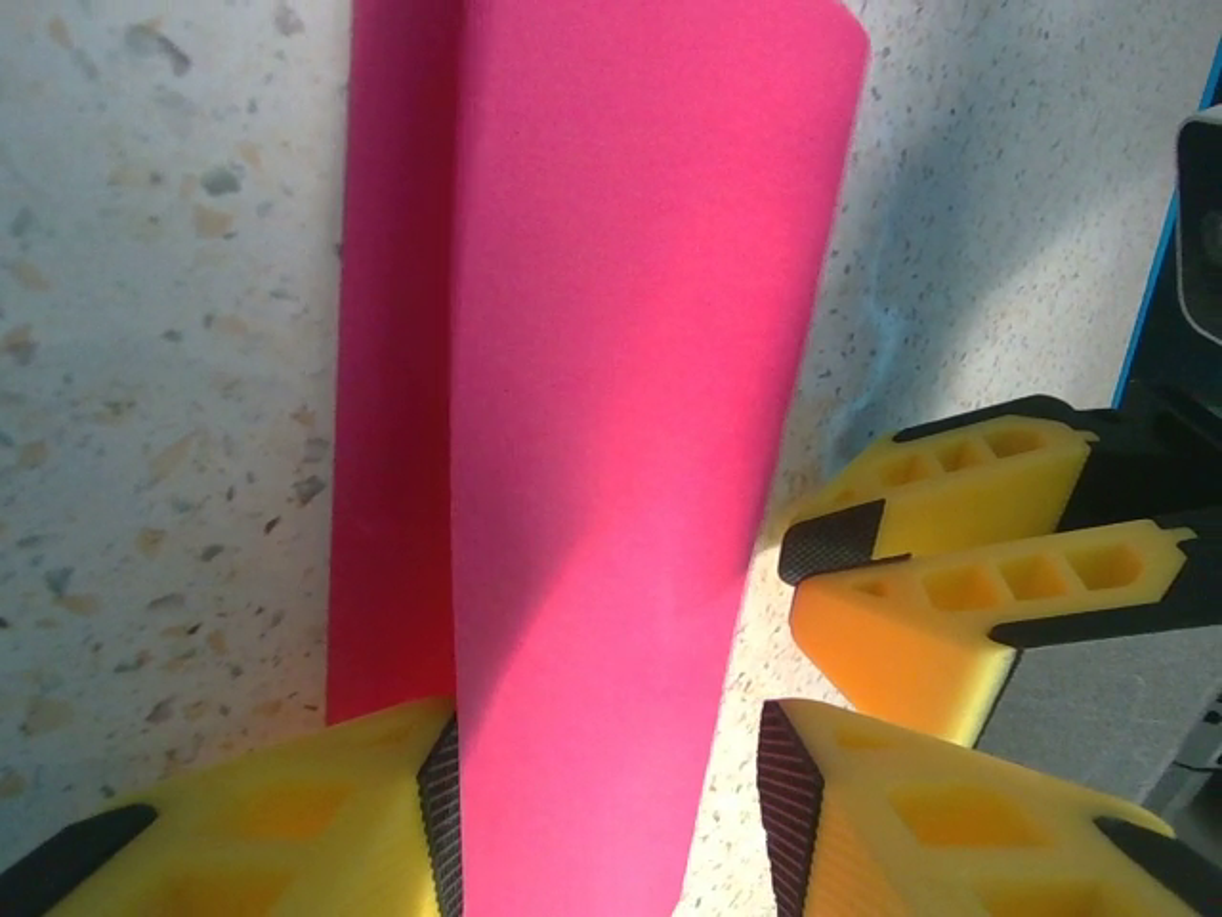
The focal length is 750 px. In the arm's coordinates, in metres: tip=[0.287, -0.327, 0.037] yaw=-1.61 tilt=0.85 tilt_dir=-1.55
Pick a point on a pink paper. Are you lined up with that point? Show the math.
Pink paper: at (652, 148)
Going straight down, the gripper lands at: (493, 645)
Offset right in the image: about 0.033 m
Offset up in the image: about 0.066 m
Image right, in the arm's axes = (cos(yaw), sin(yaw)) = (cos(-1.61), sin(-1.61)) = (-0.039, -0.999)
Image up, in the arm's axes = (-sin(yaw), cos(yaw)) = (0.999, -0.039)
Move = offset right * image right + offset up * image up = 0.033 * (-0.039, -0.999) + 0.066 * (0.999, -0.039) = (0.065, -0.036) m
Goal = tip + move = (0.287, -0.327) + (0.065, -0.036) = (0.352, -0.363) m
Length of the move = sqrt(0.065^2 + (-0.036)^2) = 0.074 m
Lined up (within 0.02 m)? 0.074 >= 0.02, so no
